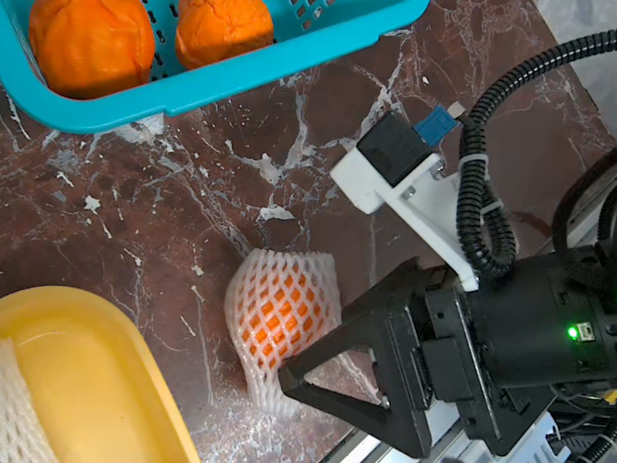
Find the depth of the white bracket seen at (412,201). Use inches. around 9.4 inches
Where along the depth axis is point (593,456), counting from the camera? Use inches. around 17.3 inches
Camera-to-point (452,55) range? Use inches. around 18.4 inches
Give the depth of point (220,290) relative to the camera. Use inches. around 11.9 inches
